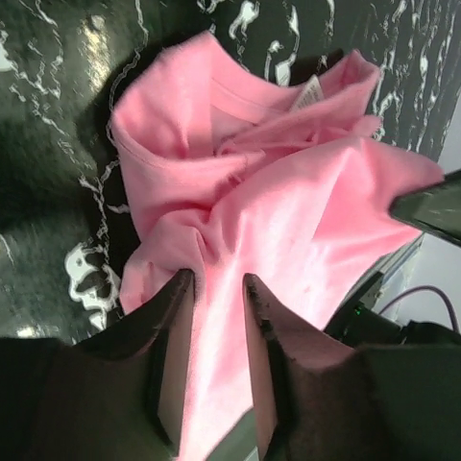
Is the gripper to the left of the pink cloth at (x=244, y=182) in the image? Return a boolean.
true
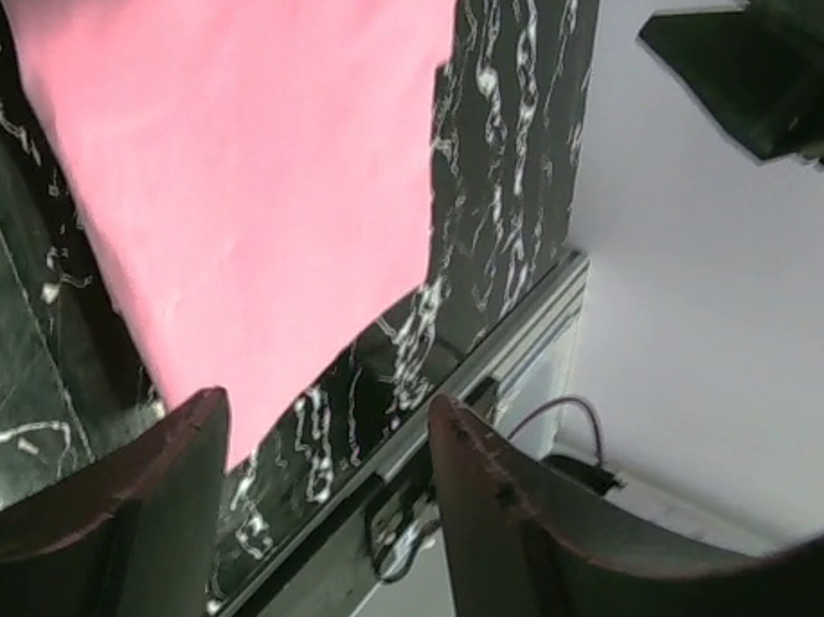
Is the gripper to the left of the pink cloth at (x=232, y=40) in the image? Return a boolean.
false
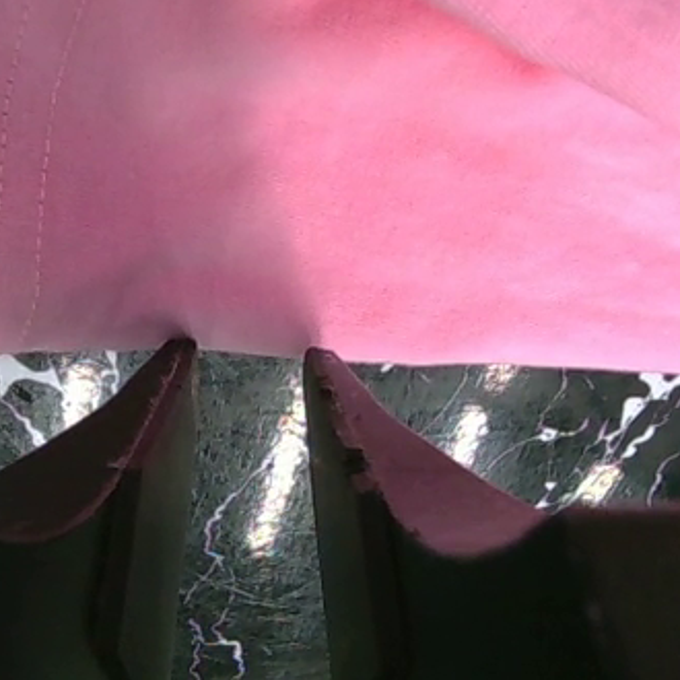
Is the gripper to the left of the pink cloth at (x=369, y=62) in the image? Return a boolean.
true
